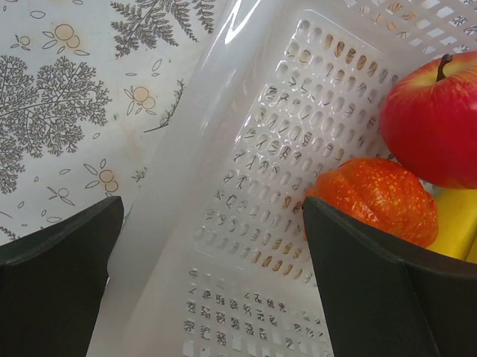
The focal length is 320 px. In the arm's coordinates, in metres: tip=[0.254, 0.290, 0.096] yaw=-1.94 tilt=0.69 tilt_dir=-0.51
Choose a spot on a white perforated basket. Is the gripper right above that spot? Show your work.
White perforated basket: pixel (314, 42)
Going straight down, the gripper lands at: (202, 172)
Error right in the picture ≈ 0.077 m
Error up in the picture ≈ 0.088 m
Picture right, in the arm's axes = (cos(yaw), sin(yaw)) = (cos(-1.94), sin(-1.94)) = (-0.361, -0.933)
Picture up, in the arm's axes = (-sin(yaw), cos(yaw)) = (0.933, -0.361)
Move = error right · picture right + error up · picture up = 0.077 · (-0.361, -0.933) + 0.088 · (0.933, -0.361) = (0.054, -0.104) m
Target = tip + move = (0.254, 0.290) + (0.054, -0.104) = (0.308, 0.186) m
Length of the move = √(0.054² + (-0.104)²) = 0.117 m
Lined up (within 0.02 m)? 0.117 ≥ 0.02, so no
